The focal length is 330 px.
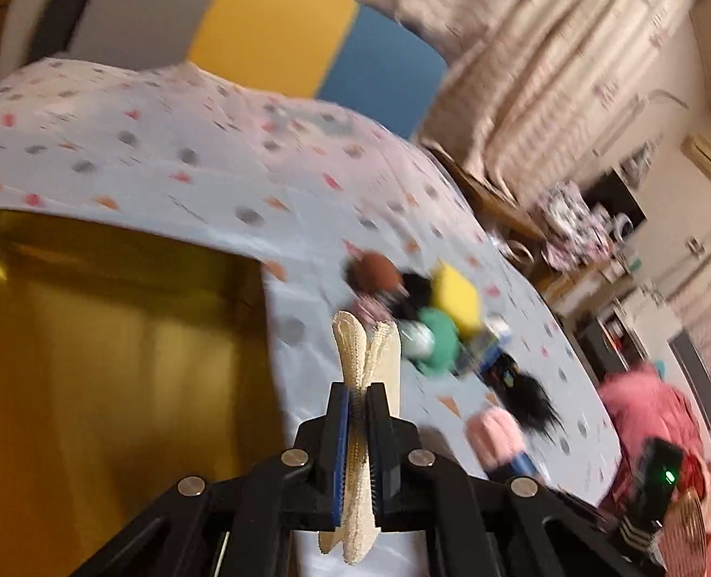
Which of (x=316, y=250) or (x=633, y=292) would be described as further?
(x=633, y=292)

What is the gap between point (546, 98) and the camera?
3.423 ft

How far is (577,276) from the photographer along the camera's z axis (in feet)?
5.870

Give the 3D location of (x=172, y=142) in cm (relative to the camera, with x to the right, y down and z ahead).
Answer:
(-27.8, -22.6, 42.0)

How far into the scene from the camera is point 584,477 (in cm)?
37.7

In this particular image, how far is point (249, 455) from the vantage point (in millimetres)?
196

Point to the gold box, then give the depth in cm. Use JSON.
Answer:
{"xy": [93, 359], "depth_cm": 17.9}

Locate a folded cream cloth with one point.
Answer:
(359, 359)

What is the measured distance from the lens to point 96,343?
18.8cm

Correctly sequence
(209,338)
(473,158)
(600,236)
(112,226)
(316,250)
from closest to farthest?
(112,226), (209,338), (316,250), (473,158), (600,236)

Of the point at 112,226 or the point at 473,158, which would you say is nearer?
the point at 112,226

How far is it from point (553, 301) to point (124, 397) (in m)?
2.443

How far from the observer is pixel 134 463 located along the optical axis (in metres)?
0.154

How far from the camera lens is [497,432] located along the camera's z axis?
24.1 cm

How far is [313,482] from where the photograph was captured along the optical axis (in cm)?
6.6

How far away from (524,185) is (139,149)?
1.562 m

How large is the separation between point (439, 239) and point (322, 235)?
0.885 feet

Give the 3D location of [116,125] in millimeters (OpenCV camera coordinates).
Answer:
(-353, -248, 358)

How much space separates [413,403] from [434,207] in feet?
1.479
